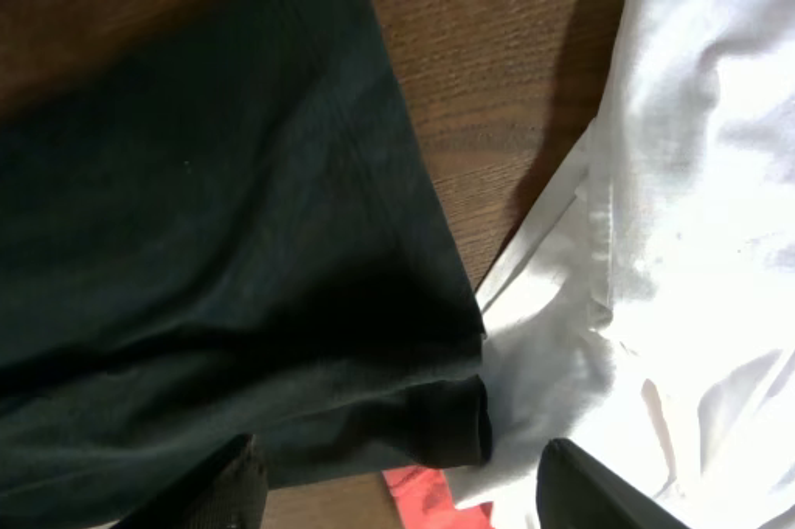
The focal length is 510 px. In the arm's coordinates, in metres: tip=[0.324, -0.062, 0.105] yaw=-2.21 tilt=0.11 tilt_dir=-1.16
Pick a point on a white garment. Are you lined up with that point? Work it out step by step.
White garment: pixel (716, 233)
Spot straight below the gripper: (386, 275)
Error right in the picture ≈ 0.117 m
Error up in the picture ≈ 0.022 m
Picture right, in the arm's axes = (cos(yaw), sin(yaw)) = (cos(-2.21), sin(-2.21)) = (-0.597, -0.803)
Picture up, in the arm's axes = (-sin(yaw), cos(yaw)) = (0.803, -0.597)
Move = error right · picture right + error up · picture up = 0.117 · (-0.597, -0.803) + 0.022 · (0.803, -0.597) = (-0.052, -0.107) m
Target = tip + move = (0.324, -0.062) + (-0.052, -0.107) = (0.272, -0.169) m
Length of the move = √((-0.052)² + (-0.107)²) = 0.119 m
Lined up (within 0.02 m)? 0.119 ≥ 0.02, so no
